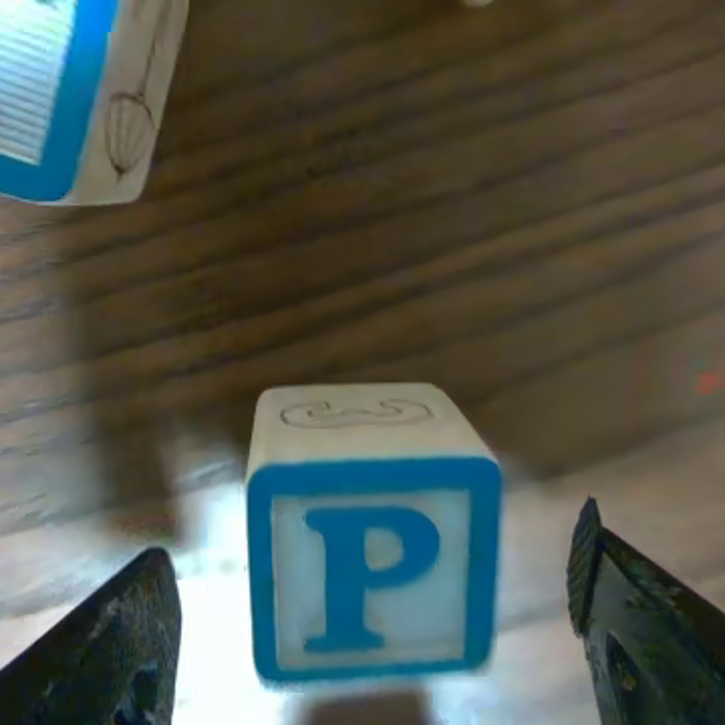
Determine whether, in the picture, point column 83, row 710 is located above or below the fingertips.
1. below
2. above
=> 1. below
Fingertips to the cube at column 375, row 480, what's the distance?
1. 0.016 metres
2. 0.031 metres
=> 2. 0.031 metres
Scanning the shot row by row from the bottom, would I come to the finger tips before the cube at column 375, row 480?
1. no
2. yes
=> 2. yes
